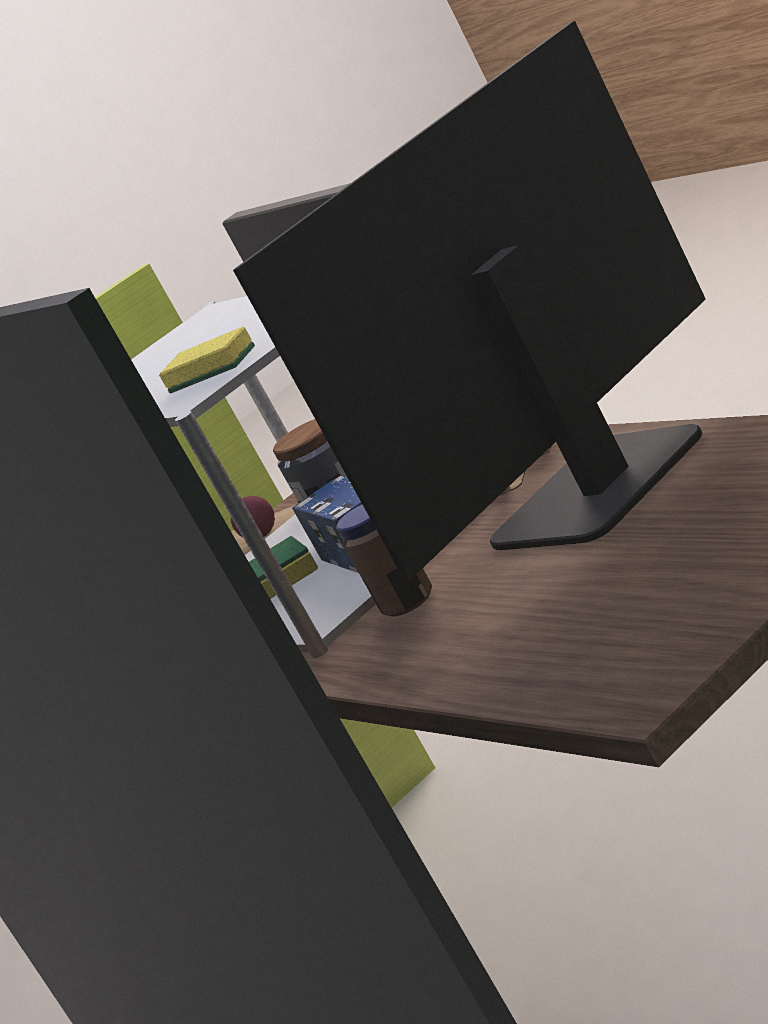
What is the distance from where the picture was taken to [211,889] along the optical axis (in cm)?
177.7

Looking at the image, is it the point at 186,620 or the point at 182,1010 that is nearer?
the point at 186,620

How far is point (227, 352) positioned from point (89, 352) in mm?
758

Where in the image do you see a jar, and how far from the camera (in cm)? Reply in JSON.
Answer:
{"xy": [380, 566], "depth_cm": 205.0}

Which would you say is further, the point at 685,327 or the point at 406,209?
the point at 685,327

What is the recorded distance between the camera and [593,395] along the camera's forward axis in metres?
2.120

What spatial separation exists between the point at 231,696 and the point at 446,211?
705 mm

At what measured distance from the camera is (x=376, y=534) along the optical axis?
80.37 inches

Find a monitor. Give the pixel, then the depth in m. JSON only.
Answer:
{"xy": [486, 313], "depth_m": 2.025}

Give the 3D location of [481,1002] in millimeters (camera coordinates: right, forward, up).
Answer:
(73, 1484, -369)

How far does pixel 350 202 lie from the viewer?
1916 millimetres

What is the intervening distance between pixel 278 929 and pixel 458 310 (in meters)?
0.657

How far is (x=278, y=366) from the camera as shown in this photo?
228.28 inches

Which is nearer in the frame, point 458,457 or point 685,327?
point 458,457

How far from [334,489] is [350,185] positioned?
1.495 feet

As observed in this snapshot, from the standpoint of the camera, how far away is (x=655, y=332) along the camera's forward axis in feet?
7.197

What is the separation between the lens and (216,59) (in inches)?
223.14

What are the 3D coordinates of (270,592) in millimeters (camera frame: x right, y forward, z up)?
(-131, 2276, -93)

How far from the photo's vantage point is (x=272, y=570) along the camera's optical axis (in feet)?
6.715
